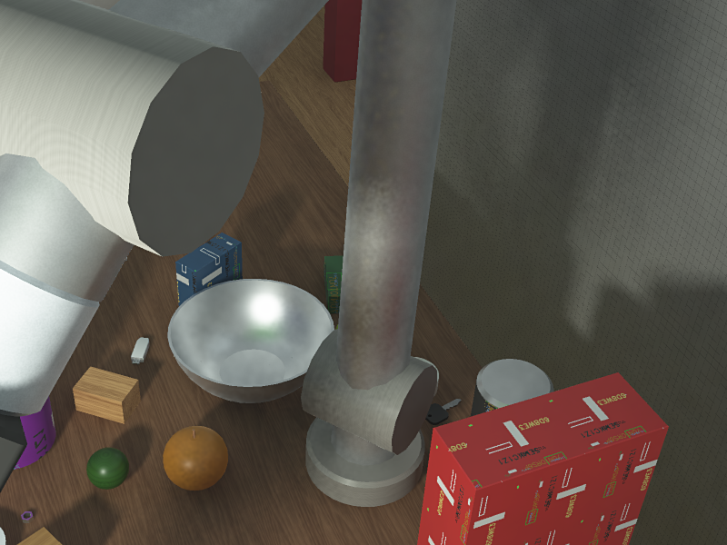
Operator: Please give distance of the block @ (106, 394) from the spot at pixel (706, 249). No need to be exact. Write numbers in words.
Robot: Six hundred seventy-one millimetres.
Operator: i need the depth for the spot at pixel (706, 249)
No need to be exact. Write numbers in words.
Robot: One thousand one hundred fifteen millimetres.
Operator: Depth to the key @ (440, 411), please. No need to be exact. Write numbers in words.
Robot: One thousand sixty-five millimetres.
Operator: Which is the far one, the spot at pixel (612, 130) or the block @ (106, 394)?
Robot: The spot at pixel (612, 130).
Operator: Camera-to-spot at pixel (357, 253) range? No need to be exact. Write numbers in words.
Robot: Eight hundred twenty-four millimetres.
Operator: In this picture, how far from the camera is the plug @ (140, 351)? No need to be exact. Write numbers in words.
Robot: One thousand one hundred ten millimetres.
Operator: Calculate the distance from the plug @ (140, 351) to the bowl @ (248, 338). No need to be exact. Write numbers in words.
Robot: One hundred twenty-one millimetres.
